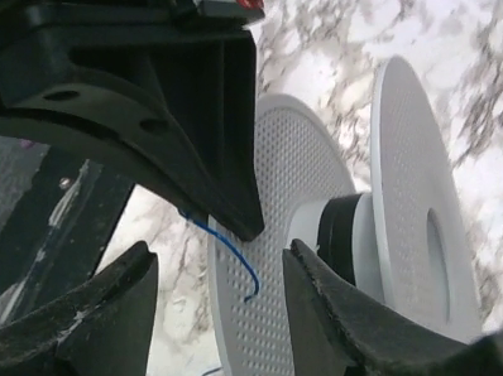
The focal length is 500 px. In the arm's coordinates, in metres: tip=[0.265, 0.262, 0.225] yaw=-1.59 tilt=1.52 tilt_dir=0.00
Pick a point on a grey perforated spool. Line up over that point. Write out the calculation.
Grey perforated spool: pixel (300, 165)
Going straight down, the gripper lands at: (264, 327)
Gap right in the image ≈ 0.018 m
Gap up in the image ≈ 0.092 m
Image right, in the arm's axes = (cos(yaw), sin(yaw)) = (cos(-1.59), sin(-1.59)) = (-0.019, -1.000)
Image up, in the arm's axes = (-sin(yaw), cos(yaw)) = (1.000, -0.019)
Move = gap right * image right + gap up * image up = 0.018 * (-0.019, -1.000) + 0.092 * (1.000, -0.019) = (0.092, -0.020) m
Target = tip + move = (0.265, 0.262) + (0.092, -0.020) = (0.357, 0.242) m
Length of the move = sqrt(0.092^2 + (-0.020)^2) = 0.094 m
Lined up before moving (within 0.02 m)? 0.094 >= 0.02, so no
